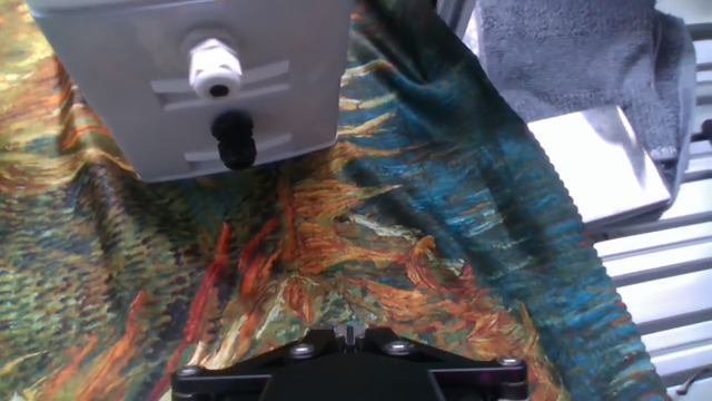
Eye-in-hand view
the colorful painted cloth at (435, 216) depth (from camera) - 42 cm
